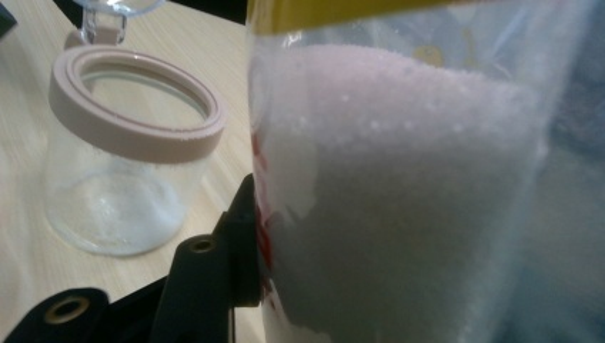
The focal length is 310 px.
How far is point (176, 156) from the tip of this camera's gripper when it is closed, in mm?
72

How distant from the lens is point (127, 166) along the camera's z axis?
137 millimetres

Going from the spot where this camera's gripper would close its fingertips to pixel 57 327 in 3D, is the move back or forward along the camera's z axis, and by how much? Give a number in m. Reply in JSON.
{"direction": "back", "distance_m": 0.063}

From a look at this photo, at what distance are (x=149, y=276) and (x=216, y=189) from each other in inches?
3.71

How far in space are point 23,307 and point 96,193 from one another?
0.060m

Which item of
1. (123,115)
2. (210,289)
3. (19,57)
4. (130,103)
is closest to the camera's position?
(210,289)

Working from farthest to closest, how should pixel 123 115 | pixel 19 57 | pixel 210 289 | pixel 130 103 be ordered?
pixel 19 57 > pixel 130 103 > pixel 123 115 > pixel 210 289

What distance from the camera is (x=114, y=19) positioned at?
16.2cm

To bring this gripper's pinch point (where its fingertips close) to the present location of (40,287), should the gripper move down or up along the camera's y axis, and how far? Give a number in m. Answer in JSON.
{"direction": "down", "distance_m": 0.051}

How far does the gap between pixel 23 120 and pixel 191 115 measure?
0.474 ft

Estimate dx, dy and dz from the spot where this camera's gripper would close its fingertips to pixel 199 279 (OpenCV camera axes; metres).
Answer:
(-0.029, 0.014, -0.052)

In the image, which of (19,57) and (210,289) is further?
(19,57)

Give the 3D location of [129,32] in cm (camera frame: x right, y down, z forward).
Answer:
(-21.7, -17.5, 38.7)

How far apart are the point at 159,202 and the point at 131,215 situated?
1.6cm

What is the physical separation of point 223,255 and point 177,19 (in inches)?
21.04

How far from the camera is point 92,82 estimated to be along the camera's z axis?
150 mm

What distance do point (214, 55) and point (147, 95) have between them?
0.322 meters

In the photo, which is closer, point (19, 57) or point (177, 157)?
point (177, 157)

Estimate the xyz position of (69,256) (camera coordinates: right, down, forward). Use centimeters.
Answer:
(-12.6, 4.6, 16.7)

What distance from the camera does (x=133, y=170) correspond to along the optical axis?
140 mm

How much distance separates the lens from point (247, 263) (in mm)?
75

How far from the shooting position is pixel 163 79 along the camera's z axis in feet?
0.583

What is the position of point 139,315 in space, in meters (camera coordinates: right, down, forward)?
(-0.033, 0.029, 0.062)

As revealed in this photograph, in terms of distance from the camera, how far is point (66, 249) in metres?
0.169

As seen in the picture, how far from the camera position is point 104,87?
15.8 centimetres

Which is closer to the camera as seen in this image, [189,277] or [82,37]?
[189,277]

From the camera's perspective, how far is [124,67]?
16.6 centimetres
